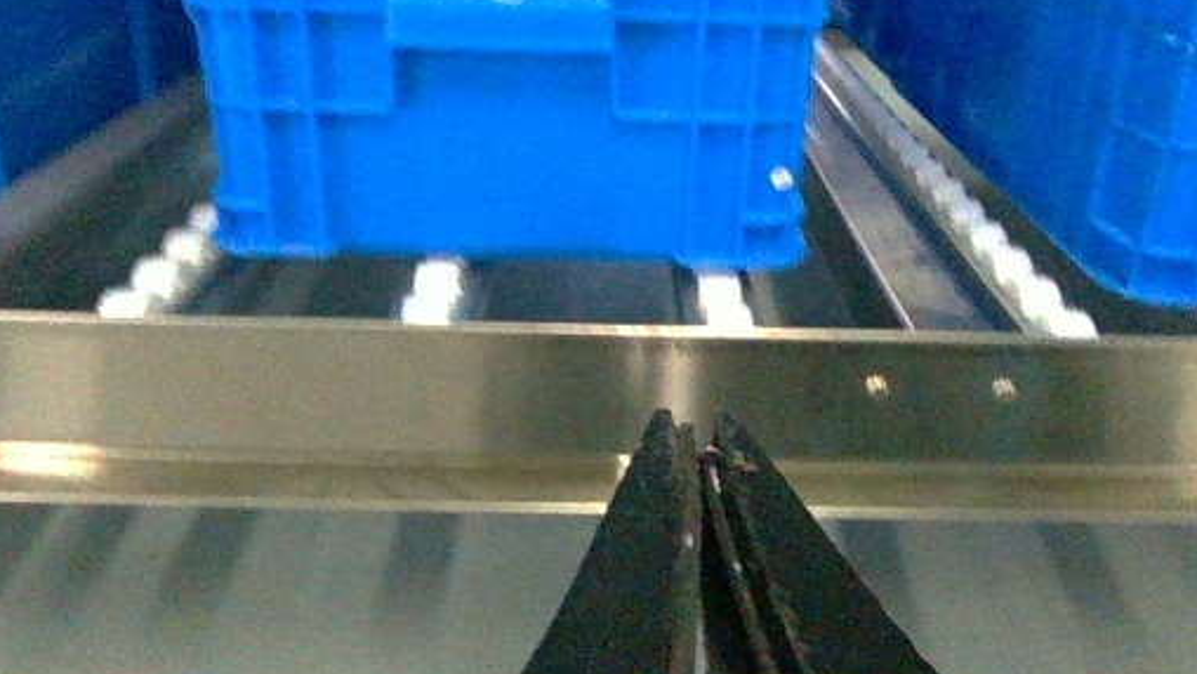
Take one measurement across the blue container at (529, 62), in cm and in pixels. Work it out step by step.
True span ≈ 29.0 cm
Edges: (203, 55), (808, 69)
Span in pixels = √((808 − 203)² + (69 − 55)²) = 605 px
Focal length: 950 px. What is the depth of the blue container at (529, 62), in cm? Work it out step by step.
Depth = focal length × true span ÷ span in pixels = 950 × 29.0 ÷ 605 = 45.5 cm
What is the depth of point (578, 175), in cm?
48.1
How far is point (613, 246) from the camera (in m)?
0.499
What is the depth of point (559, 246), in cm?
50.0
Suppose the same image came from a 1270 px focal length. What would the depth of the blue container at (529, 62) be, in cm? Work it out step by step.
Depth = focal length × true span ÷ span in pixels = 1270 × 29.0 ÷ 605 = 60.9 cm
